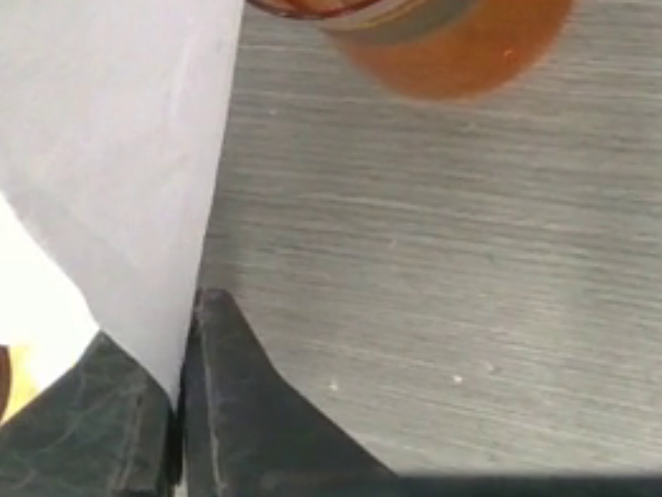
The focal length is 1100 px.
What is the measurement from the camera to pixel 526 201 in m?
0.378

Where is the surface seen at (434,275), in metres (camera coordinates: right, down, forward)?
(0.035, 0.009, 0.390)

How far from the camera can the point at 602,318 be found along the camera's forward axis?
37.2 cm

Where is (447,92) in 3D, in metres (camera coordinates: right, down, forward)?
(0.038, -0.053, 0.378)

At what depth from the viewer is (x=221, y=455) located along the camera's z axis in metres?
0.089

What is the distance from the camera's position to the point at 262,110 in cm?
40.9

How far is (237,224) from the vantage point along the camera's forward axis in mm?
414

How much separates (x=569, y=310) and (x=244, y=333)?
266 mm

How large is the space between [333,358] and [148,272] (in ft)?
0.932

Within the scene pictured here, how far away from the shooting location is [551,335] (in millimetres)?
377

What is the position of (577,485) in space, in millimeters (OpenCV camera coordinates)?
(8, 7, 37)

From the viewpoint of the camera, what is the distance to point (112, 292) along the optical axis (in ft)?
0.386

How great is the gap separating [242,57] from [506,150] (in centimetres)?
10.5

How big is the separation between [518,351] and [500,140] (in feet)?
0.233

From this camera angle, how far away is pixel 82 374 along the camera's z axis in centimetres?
10.7

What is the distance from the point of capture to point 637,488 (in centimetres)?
3.7
